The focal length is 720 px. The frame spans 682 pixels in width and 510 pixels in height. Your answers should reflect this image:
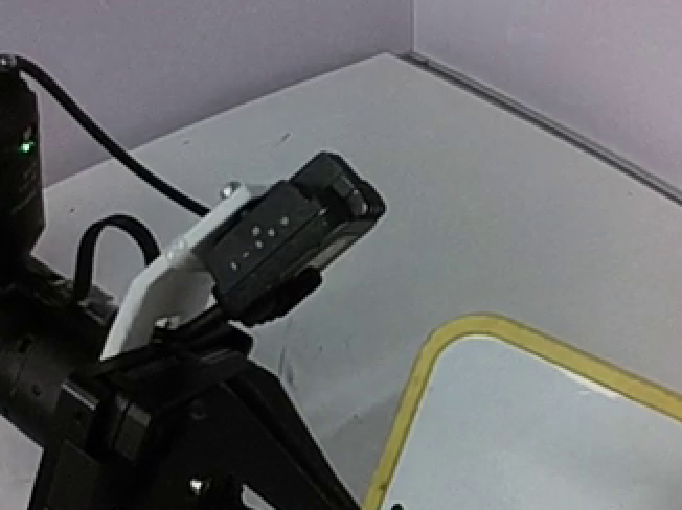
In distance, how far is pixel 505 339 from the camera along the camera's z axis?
0.194 m

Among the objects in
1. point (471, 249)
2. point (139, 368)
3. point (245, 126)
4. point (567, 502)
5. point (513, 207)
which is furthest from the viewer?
point (245, 126)

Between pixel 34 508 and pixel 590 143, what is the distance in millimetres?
616

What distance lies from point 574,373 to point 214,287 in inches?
4.16

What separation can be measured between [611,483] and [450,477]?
0.049 metres

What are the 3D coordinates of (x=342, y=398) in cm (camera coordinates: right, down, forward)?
(0.0, 8.7, 43.3)

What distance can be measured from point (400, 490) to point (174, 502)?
7.1 centimetres

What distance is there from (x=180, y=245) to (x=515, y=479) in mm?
118

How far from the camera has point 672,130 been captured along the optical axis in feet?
1.953

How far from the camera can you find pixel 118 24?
634 millimetres

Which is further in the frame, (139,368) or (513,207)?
(513,207)

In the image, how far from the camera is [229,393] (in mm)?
218

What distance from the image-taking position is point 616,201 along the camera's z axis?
22.61 inches

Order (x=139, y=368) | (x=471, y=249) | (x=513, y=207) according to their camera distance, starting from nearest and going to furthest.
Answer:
1. (x=139, y=368)
2. (x=471, y=249)
3. (x=513, y=207)

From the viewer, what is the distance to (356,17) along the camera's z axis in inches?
31.39

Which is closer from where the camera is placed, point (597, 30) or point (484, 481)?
point (484, 481)

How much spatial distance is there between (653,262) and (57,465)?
455mm

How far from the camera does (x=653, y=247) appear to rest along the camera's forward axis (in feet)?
1.726

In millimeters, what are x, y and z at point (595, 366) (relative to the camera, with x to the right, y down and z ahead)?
(67, 29, 180)

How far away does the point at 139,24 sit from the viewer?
25.46 inches

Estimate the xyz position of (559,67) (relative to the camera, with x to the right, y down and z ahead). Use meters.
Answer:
(0.215, -0.190, 0.682)

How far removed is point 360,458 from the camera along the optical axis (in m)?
0.395

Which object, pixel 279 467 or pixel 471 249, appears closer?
pixel 279 467
